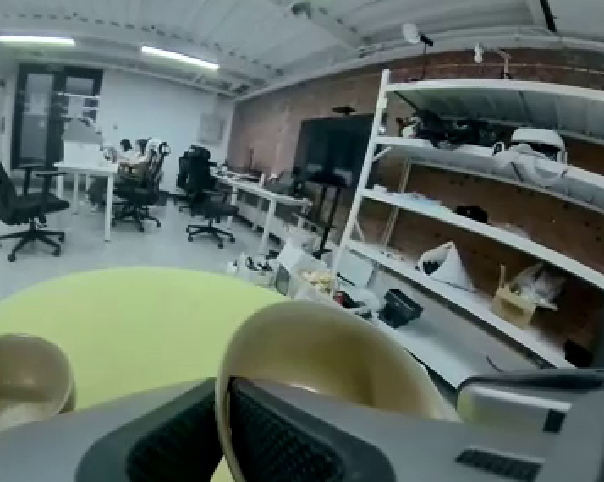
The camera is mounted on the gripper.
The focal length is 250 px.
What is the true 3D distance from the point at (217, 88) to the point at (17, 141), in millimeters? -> ~4660 millimeters
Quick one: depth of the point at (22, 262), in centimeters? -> ~129.8 centimeters
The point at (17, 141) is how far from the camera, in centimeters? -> ~303.3 centimeters
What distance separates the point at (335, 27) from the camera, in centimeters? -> ~279.9 centimeters
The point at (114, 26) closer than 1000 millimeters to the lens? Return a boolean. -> False
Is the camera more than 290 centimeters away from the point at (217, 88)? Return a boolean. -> True
